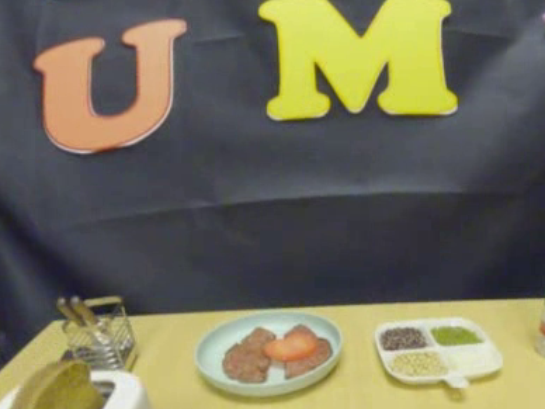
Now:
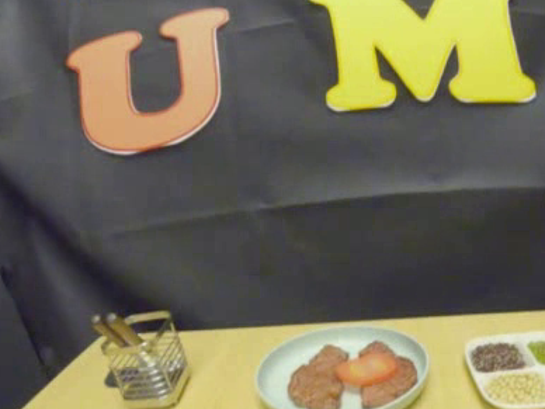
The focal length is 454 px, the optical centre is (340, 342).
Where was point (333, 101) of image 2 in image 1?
[273, 111]
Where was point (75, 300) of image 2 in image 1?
[29, 287]
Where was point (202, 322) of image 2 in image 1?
[148, 307]
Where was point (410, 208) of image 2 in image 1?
[335, 209]
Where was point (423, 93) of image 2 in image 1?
[354, 105]
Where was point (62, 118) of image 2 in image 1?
[26, 117]
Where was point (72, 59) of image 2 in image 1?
[38, 61]
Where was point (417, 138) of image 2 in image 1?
[348, 145]
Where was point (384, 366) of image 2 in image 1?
[305, 344]
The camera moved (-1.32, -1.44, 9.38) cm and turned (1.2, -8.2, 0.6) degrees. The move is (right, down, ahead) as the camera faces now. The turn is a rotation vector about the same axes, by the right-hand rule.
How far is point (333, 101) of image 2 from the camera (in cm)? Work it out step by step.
Match in image 1: (273, 111)
Lens distortion: too large to triangulate
Depth by eye ≈ 64.9 cm
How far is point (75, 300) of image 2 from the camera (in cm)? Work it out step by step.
Match in image 1: (29, 287)
Lens distortion: too large to triangulate
Depth by eye ≈ 80.3 cm
